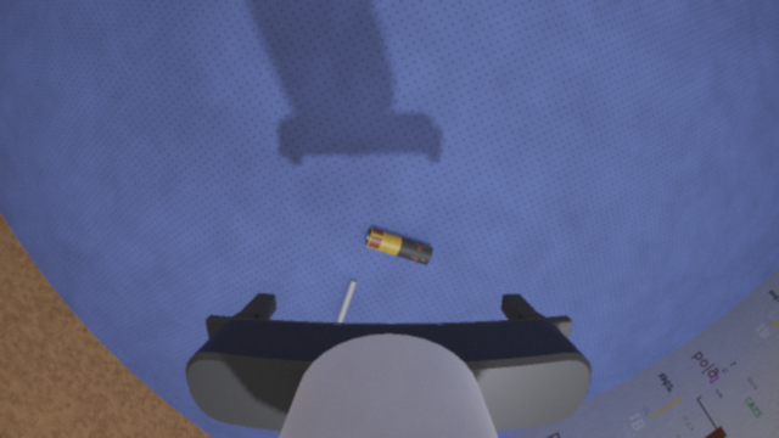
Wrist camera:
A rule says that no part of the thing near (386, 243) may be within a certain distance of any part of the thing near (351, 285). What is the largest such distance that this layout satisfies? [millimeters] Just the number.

53

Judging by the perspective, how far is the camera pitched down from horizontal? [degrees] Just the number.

64

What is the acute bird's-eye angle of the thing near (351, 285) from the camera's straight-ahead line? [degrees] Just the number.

23

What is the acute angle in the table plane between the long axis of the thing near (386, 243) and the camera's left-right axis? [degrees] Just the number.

21

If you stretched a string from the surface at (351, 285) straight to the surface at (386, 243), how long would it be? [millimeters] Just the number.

75

